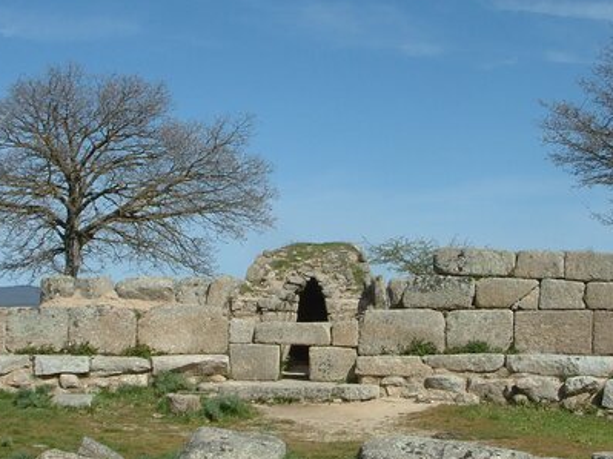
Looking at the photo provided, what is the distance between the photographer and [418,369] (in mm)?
16824

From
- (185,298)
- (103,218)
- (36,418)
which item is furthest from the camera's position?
(103,218)

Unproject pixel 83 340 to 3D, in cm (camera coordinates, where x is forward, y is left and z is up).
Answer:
(1726, 362, -180)

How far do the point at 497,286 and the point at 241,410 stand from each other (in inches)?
187

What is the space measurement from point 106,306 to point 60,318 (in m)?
0.76

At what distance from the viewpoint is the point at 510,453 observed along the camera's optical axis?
10359 millimetres

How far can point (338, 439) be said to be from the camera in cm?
1376

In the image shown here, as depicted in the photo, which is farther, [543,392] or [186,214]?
[186,214]

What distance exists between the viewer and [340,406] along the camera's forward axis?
16212 mm

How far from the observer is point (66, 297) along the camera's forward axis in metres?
18.5

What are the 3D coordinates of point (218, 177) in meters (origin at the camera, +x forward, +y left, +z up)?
(33.29, 2.73, 1.62)

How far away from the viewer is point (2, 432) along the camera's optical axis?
1357 centimetres

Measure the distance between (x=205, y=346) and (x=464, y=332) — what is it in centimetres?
427

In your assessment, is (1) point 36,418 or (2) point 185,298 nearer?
(1) point 36,418

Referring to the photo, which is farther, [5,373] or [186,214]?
[186,214]

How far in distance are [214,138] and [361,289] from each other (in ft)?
42.3

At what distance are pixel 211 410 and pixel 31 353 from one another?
3661 mm

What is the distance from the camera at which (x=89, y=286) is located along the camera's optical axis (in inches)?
735

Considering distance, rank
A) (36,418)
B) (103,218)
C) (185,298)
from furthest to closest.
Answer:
(103,218)
(185,298)
(36,418)

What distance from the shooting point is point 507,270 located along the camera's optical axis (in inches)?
679

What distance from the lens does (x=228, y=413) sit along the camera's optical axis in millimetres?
15317

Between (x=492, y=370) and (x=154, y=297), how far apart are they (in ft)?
20.8

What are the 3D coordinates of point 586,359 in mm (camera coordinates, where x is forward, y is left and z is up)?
(16468, -4386, -2048)
